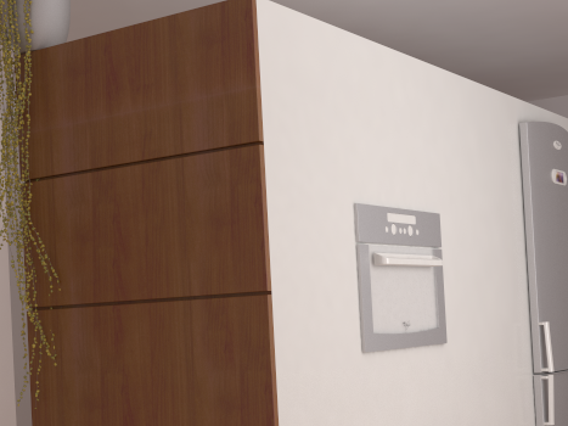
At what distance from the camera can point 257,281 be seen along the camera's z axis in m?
2.88

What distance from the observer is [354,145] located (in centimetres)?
336

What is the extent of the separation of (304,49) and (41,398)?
1.32 m

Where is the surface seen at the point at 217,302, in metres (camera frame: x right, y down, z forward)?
(-0.18, 0.24, 2.94)

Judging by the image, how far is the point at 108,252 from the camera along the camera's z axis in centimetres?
315

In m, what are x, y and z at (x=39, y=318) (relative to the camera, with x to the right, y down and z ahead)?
(-0.76, 0.32, 3.29)

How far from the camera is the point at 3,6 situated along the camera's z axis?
10.9ft

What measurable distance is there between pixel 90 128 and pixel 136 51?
0.27 meters

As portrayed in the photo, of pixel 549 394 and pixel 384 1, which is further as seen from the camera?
pixel 384 1

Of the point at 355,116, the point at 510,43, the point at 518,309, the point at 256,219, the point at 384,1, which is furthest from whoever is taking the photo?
the point at 510,43

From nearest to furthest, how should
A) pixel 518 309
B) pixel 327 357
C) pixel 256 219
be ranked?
pixel 256 219 < pixel 327 357 < pixel 518 309

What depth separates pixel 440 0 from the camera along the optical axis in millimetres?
4916

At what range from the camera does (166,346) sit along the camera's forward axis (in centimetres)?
303

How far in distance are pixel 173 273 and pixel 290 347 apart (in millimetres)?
396

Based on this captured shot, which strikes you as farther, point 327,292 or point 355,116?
point 355,116

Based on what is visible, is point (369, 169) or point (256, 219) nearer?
point (256, 219)

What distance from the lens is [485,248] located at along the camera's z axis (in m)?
4.20

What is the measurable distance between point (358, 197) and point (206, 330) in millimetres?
694

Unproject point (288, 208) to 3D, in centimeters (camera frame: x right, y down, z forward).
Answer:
(1, -1, 299)

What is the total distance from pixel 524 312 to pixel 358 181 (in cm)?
147

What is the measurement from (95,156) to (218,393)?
813 millimetres

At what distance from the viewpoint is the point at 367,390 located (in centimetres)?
328

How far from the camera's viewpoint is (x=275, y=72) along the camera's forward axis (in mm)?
2999
